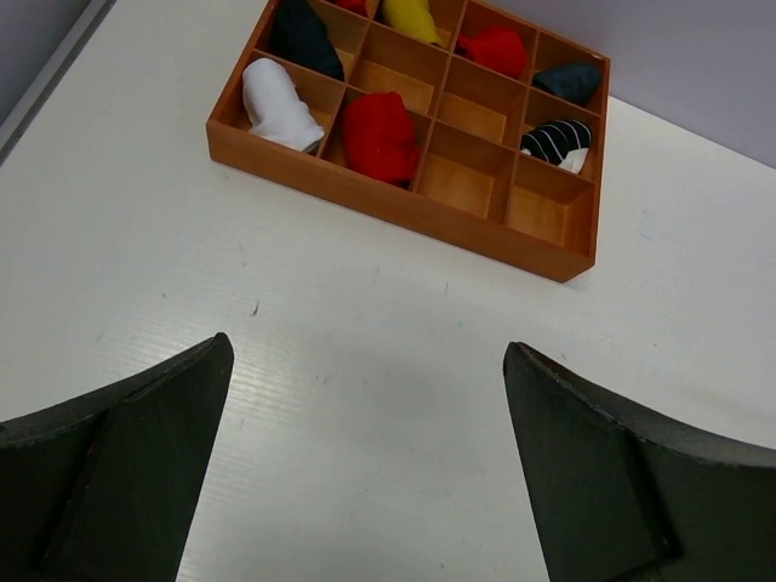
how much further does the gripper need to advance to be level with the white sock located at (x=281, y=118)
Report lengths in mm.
about 267 mm

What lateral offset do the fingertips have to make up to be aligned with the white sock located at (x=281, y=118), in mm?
81 mm left

